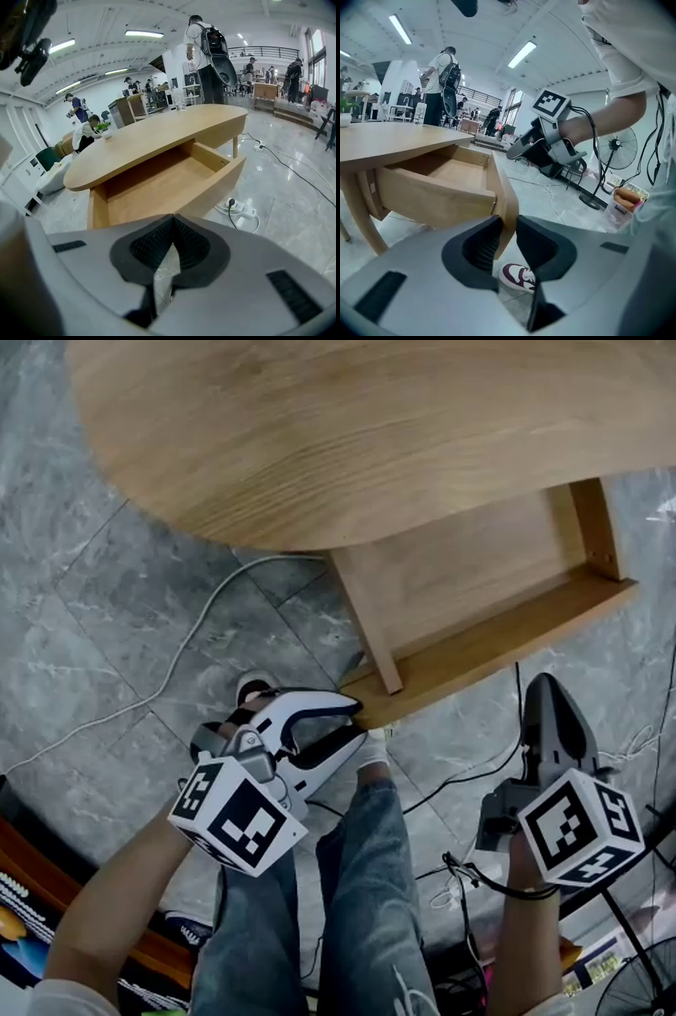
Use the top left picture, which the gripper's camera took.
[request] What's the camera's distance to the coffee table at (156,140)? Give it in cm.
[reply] Roughly 29.2 centimeters.
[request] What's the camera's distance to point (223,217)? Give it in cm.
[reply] Roughly 46.1 centimeters.
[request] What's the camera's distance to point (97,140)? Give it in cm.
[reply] Roughly 52.7 centimeters.
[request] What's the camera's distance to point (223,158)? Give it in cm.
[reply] Roughly 21.8 centimeters.
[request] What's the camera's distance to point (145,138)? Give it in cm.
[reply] Roughly 33.0 centimeters.
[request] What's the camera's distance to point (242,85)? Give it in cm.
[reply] Roughly 207.3 centimeters.
